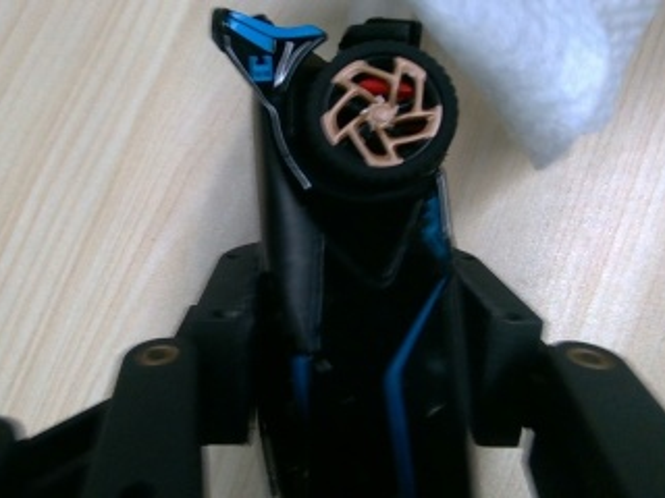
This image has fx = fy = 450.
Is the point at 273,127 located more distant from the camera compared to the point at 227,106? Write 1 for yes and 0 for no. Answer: 0
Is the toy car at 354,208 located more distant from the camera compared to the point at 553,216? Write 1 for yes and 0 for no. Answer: 0
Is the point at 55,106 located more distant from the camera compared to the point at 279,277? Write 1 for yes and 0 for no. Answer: 1
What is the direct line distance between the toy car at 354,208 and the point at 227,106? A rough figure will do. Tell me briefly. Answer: Approximately 4 inches.
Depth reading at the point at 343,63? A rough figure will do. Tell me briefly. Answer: Maybe 2 inches.
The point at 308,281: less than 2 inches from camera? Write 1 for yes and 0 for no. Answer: 0
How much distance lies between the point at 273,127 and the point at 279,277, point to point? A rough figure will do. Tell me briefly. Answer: Around 1 inch, point to point.
